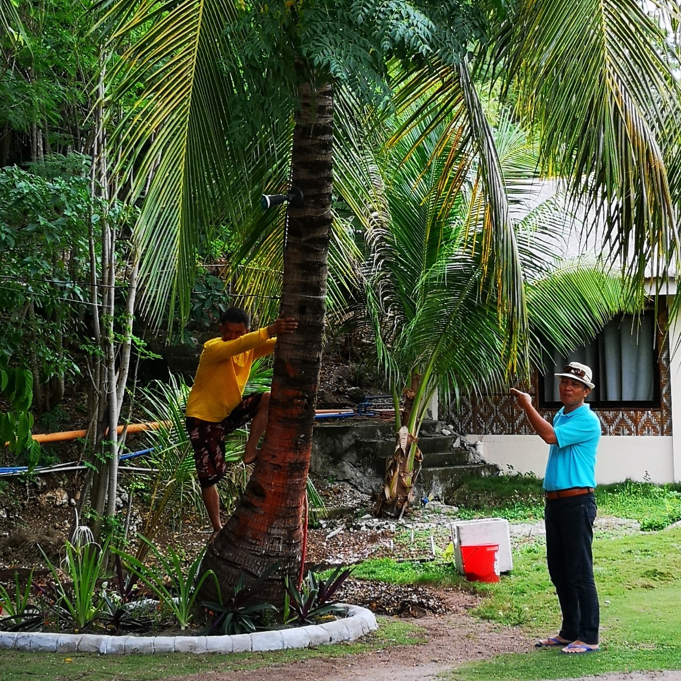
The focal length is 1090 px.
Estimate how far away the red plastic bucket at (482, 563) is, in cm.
866.4
